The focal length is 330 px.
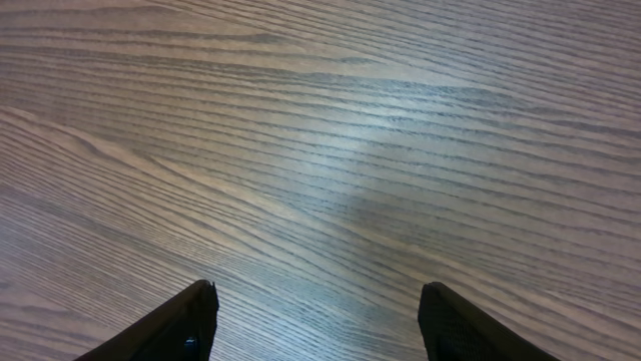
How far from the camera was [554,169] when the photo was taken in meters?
0.217

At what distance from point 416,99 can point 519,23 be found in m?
0.082

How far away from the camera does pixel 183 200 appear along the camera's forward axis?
0.886ft

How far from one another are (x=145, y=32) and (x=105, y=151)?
0.107 m

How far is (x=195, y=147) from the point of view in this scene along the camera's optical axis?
26.5cm

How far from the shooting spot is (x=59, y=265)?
0.298m

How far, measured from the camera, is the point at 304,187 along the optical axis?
0.250m

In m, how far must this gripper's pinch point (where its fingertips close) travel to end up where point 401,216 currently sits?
0.156

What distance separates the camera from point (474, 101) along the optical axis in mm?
224

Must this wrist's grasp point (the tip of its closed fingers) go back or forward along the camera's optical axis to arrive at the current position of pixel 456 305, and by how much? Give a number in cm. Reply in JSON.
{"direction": "back", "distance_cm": 2.1}

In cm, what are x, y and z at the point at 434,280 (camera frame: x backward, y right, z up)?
(-23.7, 8.5, -7.4)

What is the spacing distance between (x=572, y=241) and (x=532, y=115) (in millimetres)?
89

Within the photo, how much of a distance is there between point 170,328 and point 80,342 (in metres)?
0.324

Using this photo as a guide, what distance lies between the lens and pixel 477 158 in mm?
226

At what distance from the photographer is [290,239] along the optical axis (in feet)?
0.837

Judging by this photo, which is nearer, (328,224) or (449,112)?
(449,112)

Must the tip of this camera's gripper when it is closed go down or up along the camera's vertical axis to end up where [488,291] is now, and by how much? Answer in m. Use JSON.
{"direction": "down", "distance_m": 0.045}

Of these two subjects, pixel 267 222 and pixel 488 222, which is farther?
pixel 267 222

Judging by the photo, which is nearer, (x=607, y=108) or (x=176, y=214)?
(x=607, y=108)

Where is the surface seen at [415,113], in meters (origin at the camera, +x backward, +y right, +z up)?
(-0.231, 0.070, 0.046)

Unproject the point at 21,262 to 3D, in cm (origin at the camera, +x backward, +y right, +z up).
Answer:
(-30.6, -28.1, -7.9)

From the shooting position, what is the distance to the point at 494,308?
0.756 ft

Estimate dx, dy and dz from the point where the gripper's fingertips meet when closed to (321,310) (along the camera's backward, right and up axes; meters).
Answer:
(-0.160, 0.003, -0.068)

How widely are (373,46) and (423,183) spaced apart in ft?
0.343

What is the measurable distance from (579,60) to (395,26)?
0.399ft
